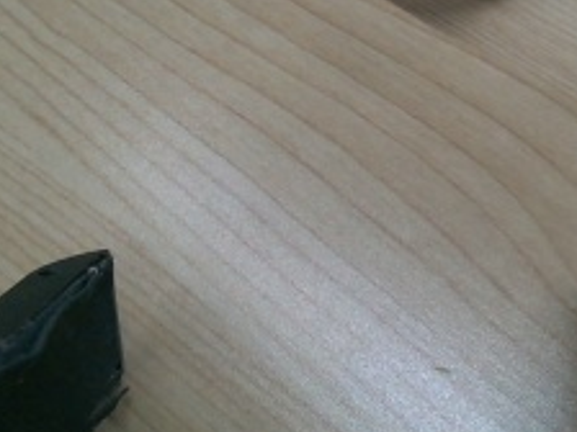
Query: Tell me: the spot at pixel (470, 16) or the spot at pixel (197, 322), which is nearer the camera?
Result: spot at pixel (197, 322)
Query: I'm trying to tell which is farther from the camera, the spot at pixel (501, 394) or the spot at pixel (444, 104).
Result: spot at pixel (444, 104)
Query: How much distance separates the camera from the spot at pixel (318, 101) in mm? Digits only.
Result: 128
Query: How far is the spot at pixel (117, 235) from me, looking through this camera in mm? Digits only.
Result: 114
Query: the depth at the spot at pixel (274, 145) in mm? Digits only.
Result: 123
